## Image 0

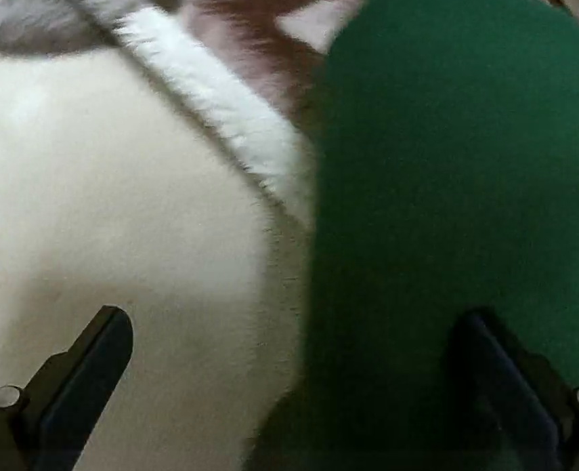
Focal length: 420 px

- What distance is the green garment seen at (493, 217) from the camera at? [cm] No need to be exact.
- 12 centimeters
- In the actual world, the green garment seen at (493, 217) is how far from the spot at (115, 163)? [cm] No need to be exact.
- 16 centimeters
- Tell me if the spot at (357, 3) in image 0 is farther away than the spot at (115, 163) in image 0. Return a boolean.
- true
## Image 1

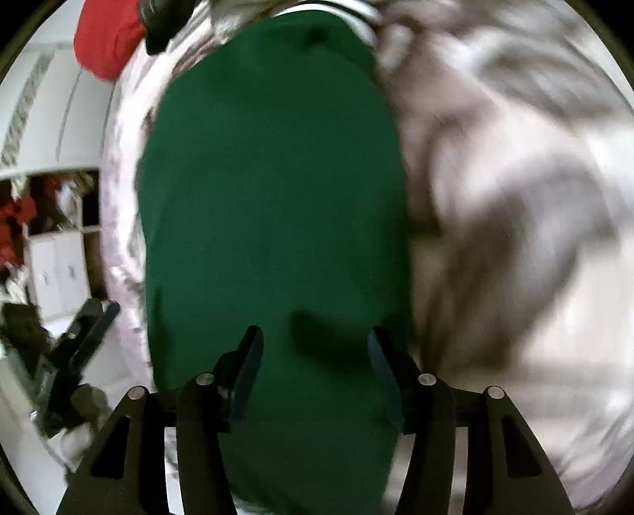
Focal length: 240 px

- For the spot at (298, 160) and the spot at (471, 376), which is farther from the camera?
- the spot at (298, 160)
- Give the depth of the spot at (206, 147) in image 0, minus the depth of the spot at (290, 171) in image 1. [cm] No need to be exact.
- 4 centimeters
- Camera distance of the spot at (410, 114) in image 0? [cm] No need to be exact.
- 13 centimeters
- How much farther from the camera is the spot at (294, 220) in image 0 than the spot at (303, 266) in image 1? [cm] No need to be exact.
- 3 centimeters
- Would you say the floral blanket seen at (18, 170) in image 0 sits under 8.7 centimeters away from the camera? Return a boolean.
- false
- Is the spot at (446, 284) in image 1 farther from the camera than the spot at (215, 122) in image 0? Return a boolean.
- false
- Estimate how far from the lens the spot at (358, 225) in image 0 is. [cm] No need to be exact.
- 13 centimeters
